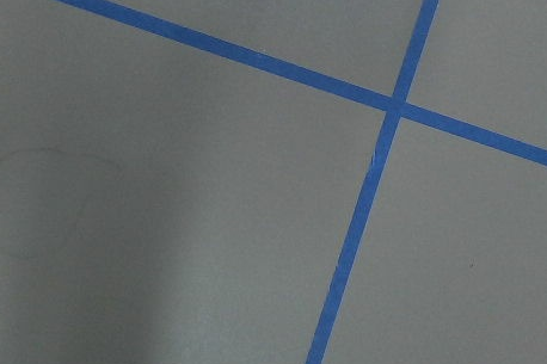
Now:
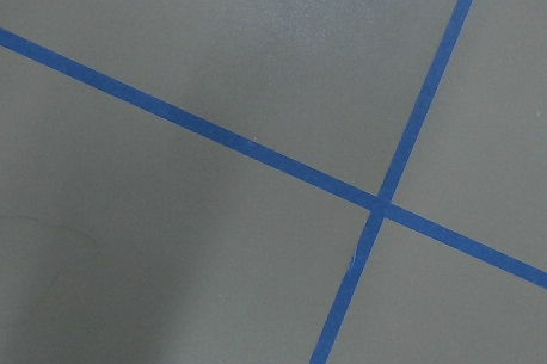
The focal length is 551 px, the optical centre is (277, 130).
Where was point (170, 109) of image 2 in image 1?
[176, 28]
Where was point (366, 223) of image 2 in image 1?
[382, 124]
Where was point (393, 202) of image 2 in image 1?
[408, 101]
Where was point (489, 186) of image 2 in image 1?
[503, 77]
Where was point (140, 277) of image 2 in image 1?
[166, 196]
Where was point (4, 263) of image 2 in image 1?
[32, 194]
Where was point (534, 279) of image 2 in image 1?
out of view
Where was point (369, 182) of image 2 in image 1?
[383, 83]
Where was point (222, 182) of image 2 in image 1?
[236, 96]
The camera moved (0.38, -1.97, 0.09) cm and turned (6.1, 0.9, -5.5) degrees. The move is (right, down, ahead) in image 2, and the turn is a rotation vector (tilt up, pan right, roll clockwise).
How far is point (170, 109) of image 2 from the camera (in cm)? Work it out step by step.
Same point in image 1: (176, 28)
Lens distortion: small
Corrected for the turn = (176, 28) rotated by (-6.1, -0.9, 5.5) degrees = (176, 78)
Shift in y = 78 − 109 = -31 px
Pixels from centre = 78 − 130 = -52 px
Depth = (focal length × move down − pixels from centre × move ahead) / shift = (551 × (-1.97) − (-52) × 0.09) / (-31) = (-1085.47 − (-4.68)) / (-31) = -1080.79 / (-31) = 34.9 cm
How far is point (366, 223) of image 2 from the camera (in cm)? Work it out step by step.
Same point in image 1: (382, 124)
Lens distortion: small
Corrected for the turn = (382, 124) rotated by (-6.1, -0.9, 5.5) degrees = (371, 192)
Shift in y = 192 − 223 = -31 px
Pixels from centre = 192 − 130 = 62 px
Depth = (focal length × move down − pixels from centre × move ahead) / shift = (551 × (-1.97) − 62 × 0.09) / (-31) = (-1085.47 − 5.58) / (-31) = -1091.05 / (-31) = 35.2 cm
